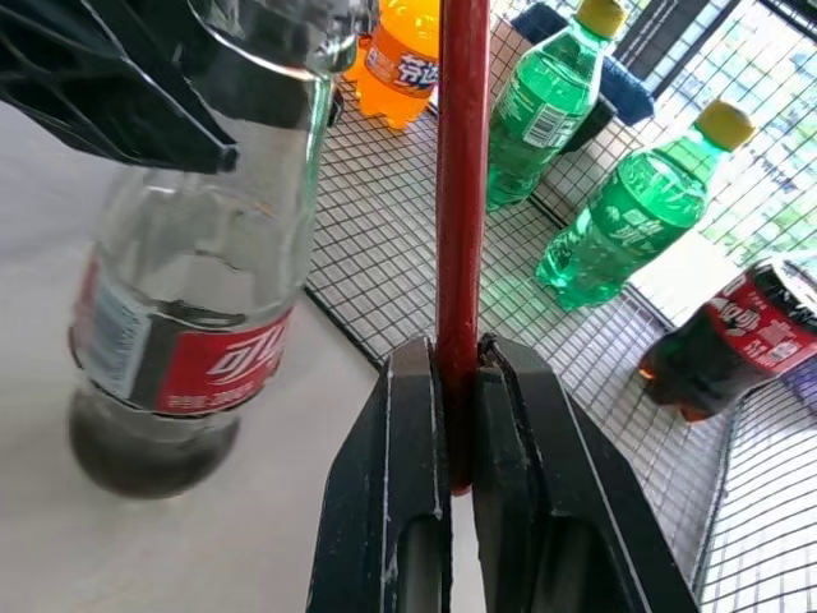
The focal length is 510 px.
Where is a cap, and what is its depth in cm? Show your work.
Position in the image: (724, 124)
Opposite edges: (704, 109), (745, 140)
Size in pixels = √((745 − 704)² + (140 − 109)²) = 51 px
Real size ≈ 2.9 cm
Depth = focal length × real size / size in pixels = 510 × 2.9 / 51 = 29.0 cm
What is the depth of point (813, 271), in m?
0.28
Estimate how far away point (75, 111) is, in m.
0.08
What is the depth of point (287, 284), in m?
0.13
